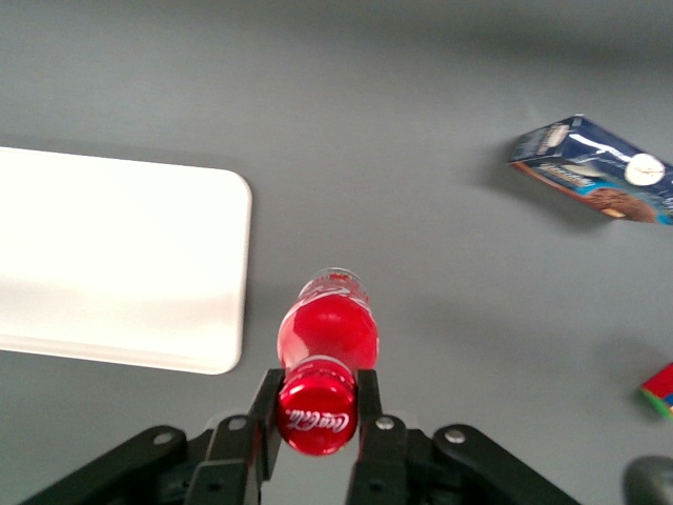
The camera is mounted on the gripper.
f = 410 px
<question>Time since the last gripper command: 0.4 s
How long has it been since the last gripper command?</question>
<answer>0.4 seconds</answer>
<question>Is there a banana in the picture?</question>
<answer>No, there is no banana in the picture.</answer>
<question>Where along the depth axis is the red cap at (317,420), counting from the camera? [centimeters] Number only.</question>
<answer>13.1</answer>
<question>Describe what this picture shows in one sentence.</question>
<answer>A black robotic gripper holds a red Coca-Cola bottle over a grey surface, with a white tray on the left and a dark blue box and part of a colourful object on the right.</answer>
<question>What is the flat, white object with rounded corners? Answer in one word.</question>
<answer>Tray</answer>
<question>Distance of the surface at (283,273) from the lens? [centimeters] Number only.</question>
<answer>52.5</answer>
